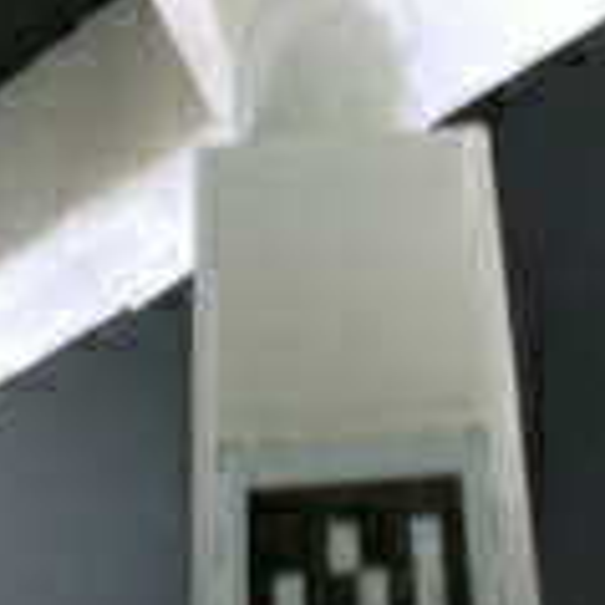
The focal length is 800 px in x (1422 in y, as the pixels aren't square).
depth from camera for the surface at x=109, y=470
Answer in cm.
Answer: 28.5
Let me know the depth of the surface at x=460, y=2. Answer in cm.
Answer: 13.9
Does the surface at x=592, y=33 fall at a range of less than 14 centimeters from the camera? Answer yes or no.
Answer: No.
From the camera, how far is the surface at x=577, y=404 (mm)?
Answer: 271
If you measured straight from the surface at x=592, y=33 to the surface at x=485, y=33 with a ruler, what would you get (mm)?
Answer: 58
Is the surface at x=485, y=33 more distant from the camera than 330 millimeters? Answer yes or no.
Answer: No.
